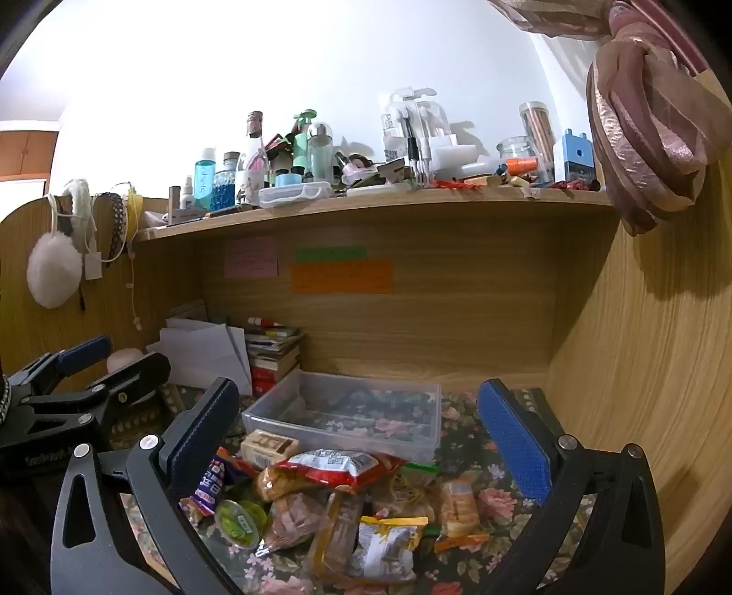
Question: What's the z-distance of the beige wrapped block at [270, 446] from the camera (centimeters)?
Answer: Depth: 30.8 centimeters.

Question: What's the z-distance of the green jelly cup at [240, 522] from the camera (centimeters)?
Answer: Depth: 19.0 centimeters.

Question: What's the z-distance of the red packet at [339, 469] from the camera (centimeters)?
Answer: Depth: 22.5 centimeters.

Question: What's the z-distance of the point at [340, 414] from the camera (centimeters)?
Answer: Depth: 47.4 centimeters.

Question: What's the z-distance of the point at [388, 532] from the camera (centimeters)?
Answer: Depth: 18.8 centimeters.

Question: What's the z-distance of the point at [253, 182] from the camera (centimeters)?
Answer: Depth: 35.3 centimeters.

